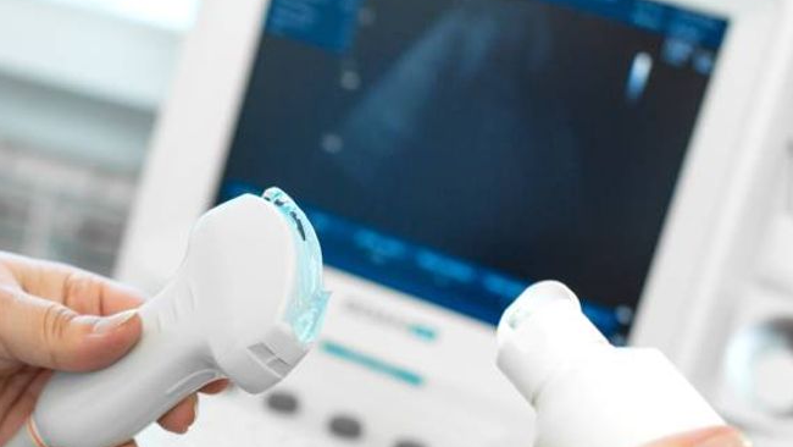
the bottle cap distance to camera (meters): 0.92
the ultrasound monitor at (478,116) distance to camera (meters): 1.26
the monitor screen distance to camera (meters): 1.26
the bottle cap width (meters): 0.03
3D dist the bottle cap at (543,336) to the monitor screen at (471,116) (meters): 0.35
